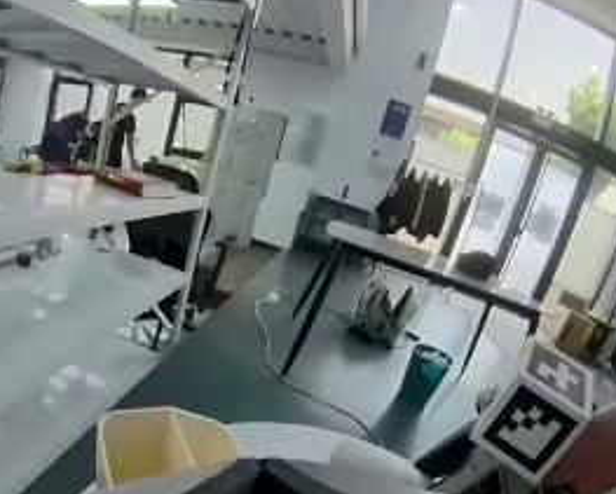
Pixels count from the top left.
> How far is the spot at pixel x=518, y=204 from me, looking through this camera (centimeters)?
467.9 cm
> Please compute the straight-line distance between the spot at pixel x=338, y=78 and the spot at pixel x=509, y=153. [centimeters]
252.9 cm
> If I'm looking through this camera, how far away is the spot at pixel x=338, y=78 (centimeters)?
441.4 cm
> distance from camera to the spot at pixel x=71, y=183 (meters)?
0.963 m
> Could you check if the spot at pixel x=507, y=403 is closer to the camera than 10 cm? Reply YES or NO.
NO
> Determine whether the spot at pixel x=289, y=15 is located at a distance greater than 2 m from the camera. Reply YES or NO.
YES
